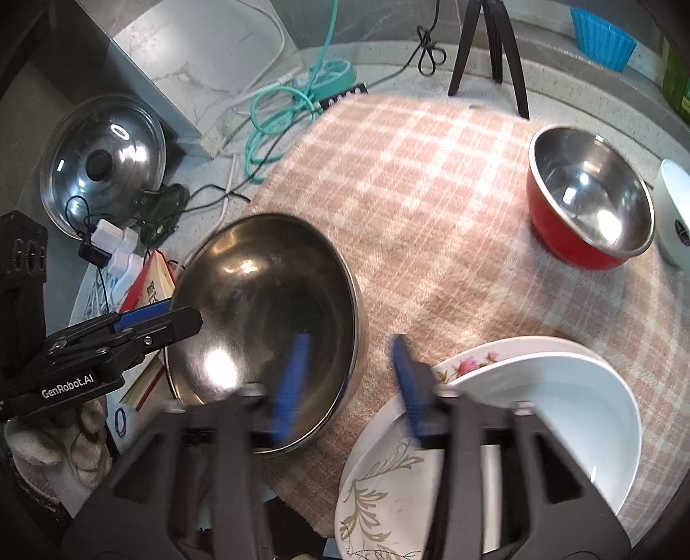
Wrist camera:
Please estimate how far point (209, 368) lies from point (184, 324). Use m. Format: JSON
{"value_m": 0.04}

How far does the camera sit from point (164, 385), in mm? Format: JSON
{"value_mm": 257}

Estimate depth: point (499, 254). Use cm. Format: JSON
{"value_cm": 17}

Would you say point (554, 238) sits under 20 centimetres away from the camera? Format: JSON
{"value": true}

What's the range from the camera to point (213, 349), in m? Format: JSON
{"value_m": 0.16}

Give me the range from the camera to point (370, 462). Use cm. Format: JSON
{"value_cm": 10}

